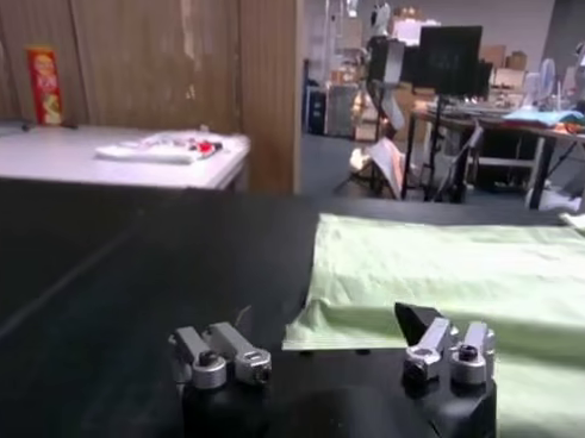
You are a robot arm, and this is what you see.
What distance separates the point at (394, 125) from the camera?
147.2 inches
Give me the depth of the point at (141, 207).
20.2 inches
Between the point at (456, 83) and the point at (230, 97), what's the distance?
51.6 inches
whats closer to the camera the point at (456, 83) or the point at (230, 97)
the point at (230, 97)
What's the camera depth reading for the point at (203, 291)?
13.0 inches
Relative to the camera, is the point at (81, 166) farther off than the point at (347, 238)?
yes
